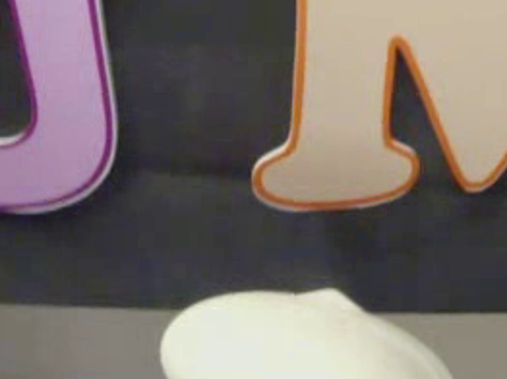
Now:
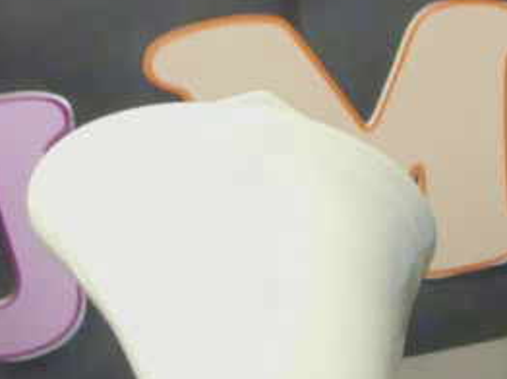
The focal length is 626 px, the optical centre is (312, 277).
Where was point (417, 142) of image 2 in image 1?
out of view
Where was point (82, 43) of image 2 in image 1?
out of view
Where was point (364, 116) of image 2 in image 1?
out of view
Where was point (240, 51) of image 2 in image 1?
out of view
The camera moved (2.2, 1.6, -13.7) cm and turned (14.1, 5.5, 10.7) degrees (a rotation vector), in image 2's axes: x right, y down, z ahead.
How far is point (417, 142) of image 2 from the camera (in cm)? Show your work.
Match in image 1: out of view, so can't triangulate
Depth: about 54.0 cm
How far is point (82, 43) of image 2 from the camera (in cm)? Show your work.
Match in image 1: out of view, so can't triangulate
Depth: about 45.9 cm
